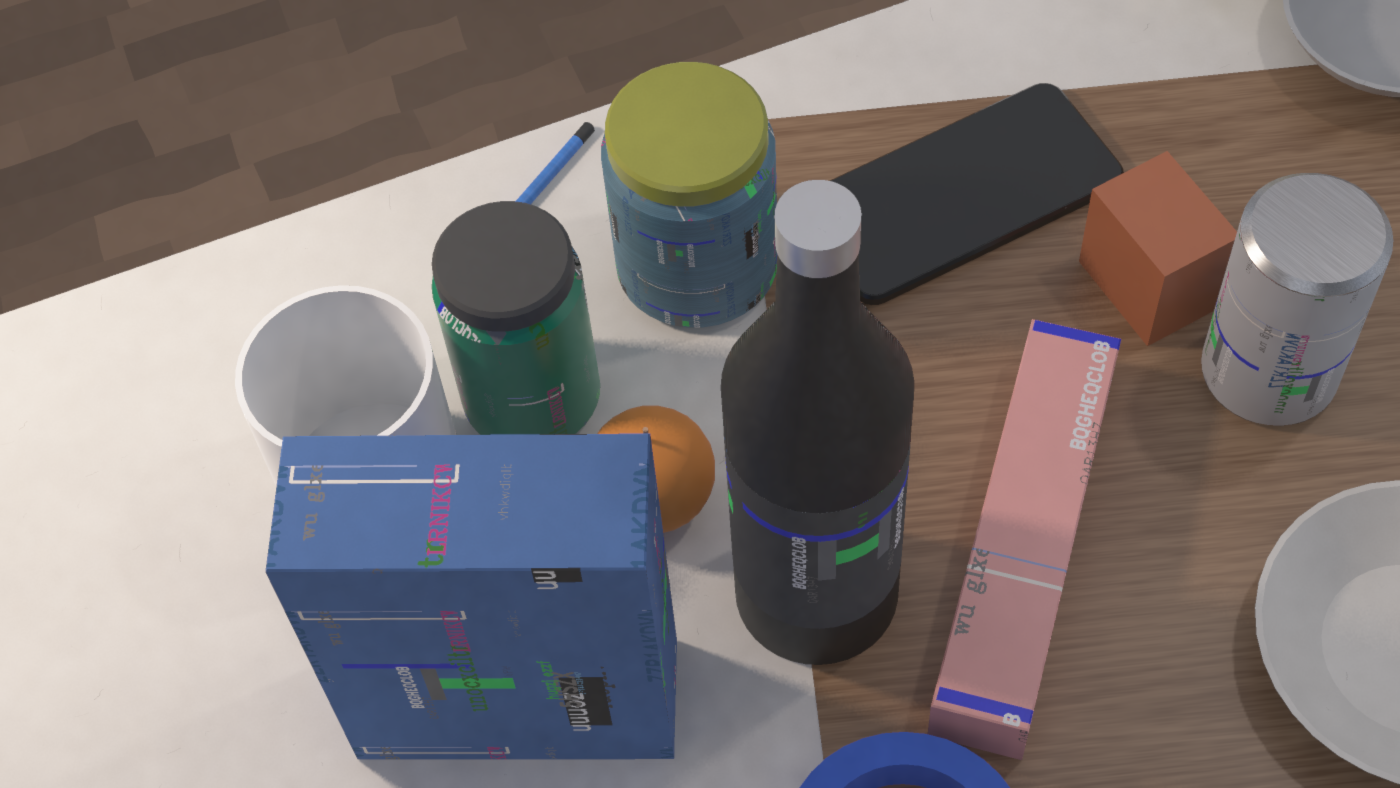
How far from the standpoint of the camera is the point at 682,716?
988mm

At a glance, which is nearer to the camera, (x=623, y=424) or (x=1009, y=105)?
(x=623, y=424)

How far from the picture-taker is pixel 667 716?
933 mm

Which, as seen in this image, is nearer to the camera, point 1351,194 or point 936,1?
point 1351,194

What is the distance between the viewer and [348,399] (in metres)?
1.066

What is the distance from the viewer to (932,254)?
43.25 inches

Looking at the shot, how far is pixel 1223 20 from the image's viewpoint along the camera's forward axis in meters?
1.178

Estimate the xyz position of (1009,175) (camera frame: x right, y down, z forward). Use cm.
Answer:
(15.9, -11.2, 112.1)

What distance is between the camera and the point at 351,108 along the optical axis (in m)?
2.341

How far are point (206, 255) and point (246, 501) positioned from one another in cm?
14.9

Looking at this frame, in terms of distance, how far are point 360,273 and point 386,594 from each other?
322 mm

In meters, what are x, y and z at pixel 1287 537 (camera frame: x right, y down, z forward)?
(0.267, 0.065, 0.992)

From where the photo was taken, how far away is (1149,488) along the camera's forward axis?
103.5cm

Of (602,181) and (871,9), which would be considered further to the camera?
(871,9)

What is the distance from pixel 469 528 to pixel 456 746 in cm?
18.1

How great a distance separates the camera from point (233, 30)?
2404 mm

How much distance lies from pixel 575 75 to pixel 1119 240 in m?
1.371
